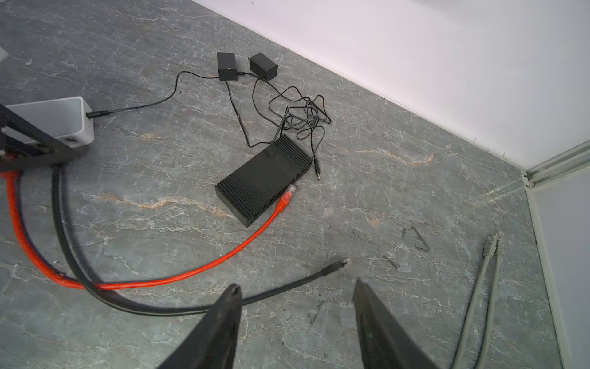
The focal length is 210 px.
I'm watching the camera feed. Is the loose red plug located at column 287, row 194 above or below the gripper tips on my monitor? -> above
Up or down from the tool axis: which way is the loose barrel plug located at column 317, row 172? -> down
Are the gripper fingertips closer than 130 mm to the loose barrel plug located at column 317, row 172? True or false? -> false
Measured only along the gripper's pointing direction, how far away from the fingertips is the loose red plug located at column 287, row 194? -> 211 mm
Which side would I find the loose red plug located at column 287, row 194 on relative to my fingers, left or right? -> left
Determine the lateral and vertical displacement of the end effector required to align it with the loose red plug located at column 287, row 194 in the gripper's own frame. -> 12 mm to the left / 78 mm down
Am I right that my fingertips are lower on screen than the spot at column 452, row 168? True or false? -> true
